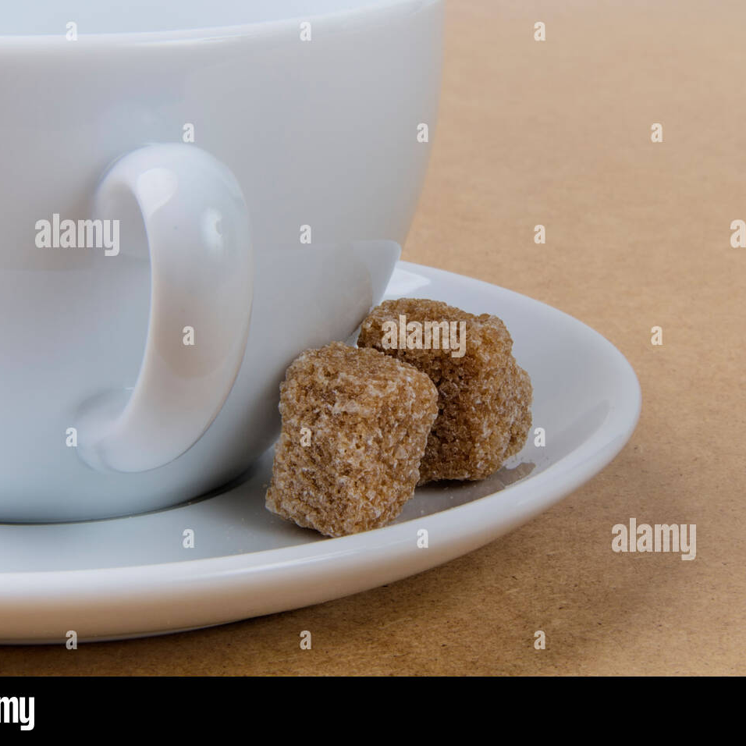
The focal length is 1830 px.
(1) How far does the camera sit from the brown sugar cube located at column 349, row 439?
A. 20.8 centimetres
B. 43.5 centimetres
Solution: A
(2) does the spot at column 418, row 603 sit closer to the lens than the spot at column 167, row 319 does
A. Yes
B. No
Solution: B
(3) Check whether the distance from the camera to the cup handle exceeds 35 centimetres.
A. No
B. Yes
Solution: A
(4) Camera-to-spot at column 76, row 504 range?
A. 21.5 centimetres
B. 44.7 centimetres
C. 10.4 centimetres
D. 92.7 centimetres
Solution: A
(5) Give me the range from the camera to the spot at column 255, row 54.
A. 9.8 centimetres
B. 19.6 centimetres
C. 39.2 centimetres
Solution: B
